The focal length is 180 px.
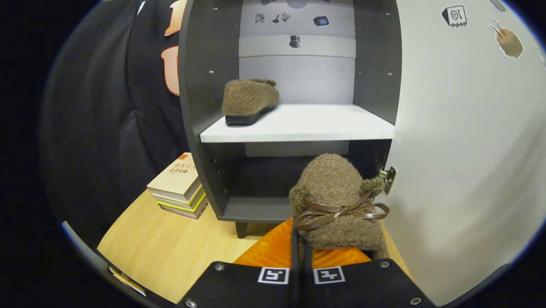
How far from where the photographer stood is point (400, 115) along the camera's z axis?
0.242 meters

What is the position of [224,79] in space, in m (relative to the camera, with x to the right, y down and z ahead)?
(-0.116, -0.191, 0.376)

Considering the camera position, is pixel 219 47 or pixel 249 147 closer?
pixel 219 47

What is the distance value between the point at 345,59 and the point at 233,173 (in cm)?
48.3

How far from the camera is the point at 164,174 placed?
53.8 cm

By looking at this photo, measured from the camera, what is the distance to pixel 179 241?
0.412 meters

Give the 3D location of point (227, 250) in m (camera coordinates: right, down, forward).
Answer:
(-0.124, 0.279, 0.398)

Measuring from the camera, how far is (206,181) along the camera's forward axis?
1.055 ft

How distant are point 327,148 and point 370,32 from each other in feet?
1.411

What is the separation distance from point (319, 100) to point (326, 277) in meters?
0.517

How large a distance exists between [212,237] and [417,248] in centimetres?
47.1

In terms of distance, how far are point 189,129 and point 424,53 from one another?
37.5 cm

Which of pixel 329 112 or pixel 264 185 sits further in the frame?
pixel 264 185

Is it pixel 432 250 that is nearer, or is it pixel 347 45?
pixel 432 250

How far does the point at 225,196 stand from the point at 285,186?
153 millimetres

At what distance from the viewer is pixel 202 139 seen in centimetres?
29.8

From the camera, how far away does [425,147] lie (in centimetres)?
18.7

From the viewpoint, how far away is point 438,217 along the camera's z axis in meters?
0.150

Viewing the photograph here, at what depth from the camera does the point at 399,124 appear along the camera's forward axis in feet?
0.814

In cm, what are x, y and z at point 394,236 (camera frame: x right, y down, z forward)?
(22.0, 18.5, 25.8)

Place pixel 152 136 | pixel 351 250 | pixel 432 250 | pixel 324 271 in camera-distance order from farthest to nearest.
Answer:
pixel 152 136
pixel 432 250
pixel 351 250
pixel 324 271

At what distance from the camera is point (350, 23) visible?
371mm

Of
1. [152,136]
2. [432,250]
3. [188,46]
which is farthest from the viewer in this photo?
[152,136]
